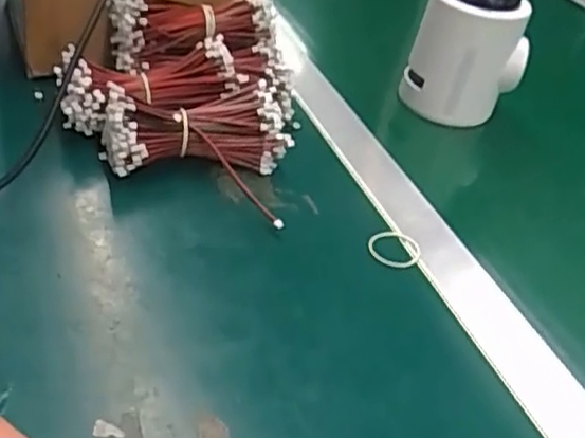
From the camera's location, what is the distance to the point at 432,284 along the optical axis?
45.0 centimetres

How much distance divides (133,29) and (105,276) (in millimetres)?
210

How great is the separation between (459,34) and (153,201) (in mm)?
287

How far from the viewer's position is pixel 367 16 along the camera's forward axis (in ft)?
4.55

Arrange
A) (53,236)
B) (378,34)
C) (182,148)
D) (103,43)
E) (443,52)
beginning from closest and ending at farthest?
(53,236) < (182,148) < (103,43) < (443,52) < (378,34)

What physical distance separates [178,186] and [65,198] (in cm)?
7.6

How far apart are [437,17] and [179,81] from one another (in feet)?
0.73

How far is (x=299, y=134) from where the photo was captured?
1.837 ft

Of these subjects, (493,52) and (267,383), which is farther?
(493,52)

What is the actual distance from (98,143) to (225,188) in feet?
0.33

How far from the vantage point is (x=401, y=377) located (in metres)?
0.38

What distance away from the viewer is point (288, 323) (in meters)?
0.39

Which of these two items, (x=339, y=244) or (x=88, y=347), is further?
(x=339, y=244)

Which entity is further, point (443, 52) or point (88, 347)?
point (443, 52)

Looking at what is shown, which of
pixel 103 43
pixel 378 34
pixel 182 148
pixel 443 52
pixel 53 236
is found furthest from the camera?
pixel 378 34

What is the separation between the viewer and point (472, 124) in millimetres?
631

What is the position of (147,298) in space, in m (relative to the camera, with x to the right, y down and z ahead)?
(-0.080, 0.044, 0.389)

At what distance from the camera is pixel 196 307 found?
0.39 metres

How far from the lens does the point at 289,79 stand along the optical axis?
55.5 cm

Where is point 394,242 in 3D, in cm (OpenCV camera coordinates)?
(6.4, 1.6, 46.8)

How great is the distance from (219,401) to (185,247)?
11.7 cm

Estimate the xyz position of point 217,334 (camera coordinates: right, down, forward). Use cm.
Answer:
(-4.0, 6.2, 37.6)

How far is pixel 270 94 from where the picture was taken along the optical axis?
50.0 centimetres
